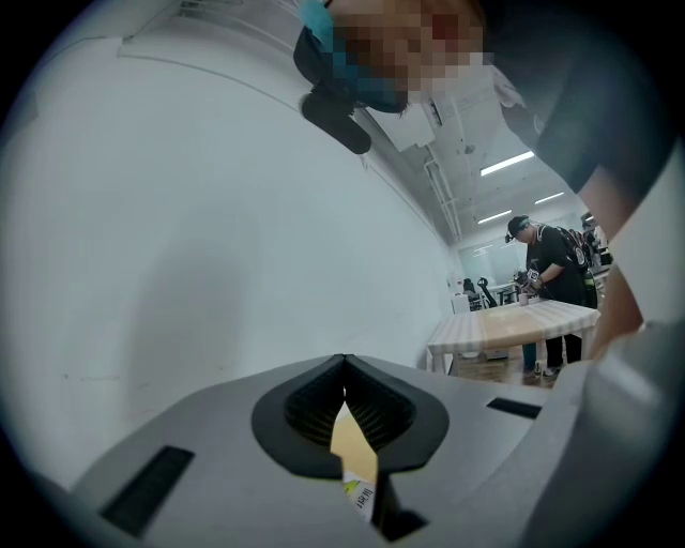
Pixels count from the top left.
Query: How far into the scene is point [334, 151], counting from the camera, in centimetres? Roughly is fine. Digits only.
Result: 82
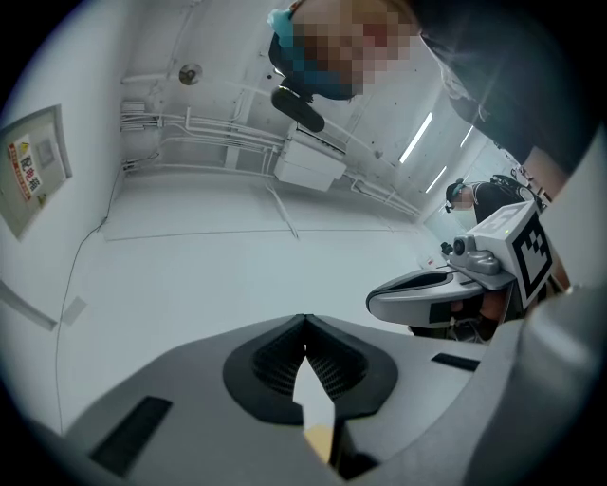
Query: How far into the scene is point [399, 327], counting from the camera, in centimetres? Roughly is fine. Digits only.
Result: 111
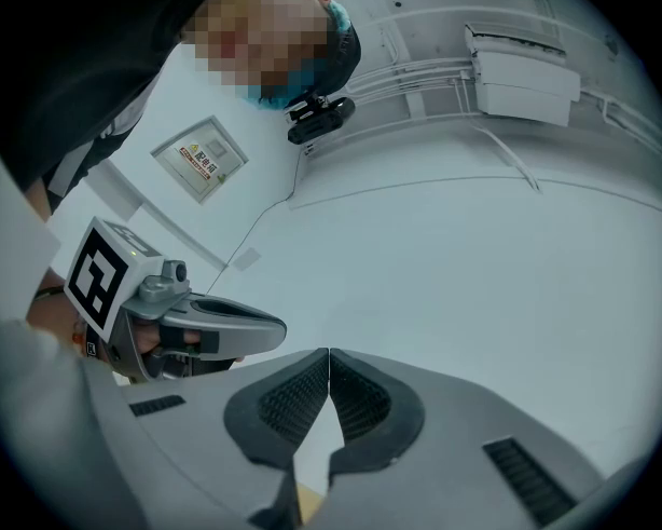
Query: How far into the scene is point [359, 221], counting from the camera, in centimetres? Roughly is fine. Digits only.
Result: 84
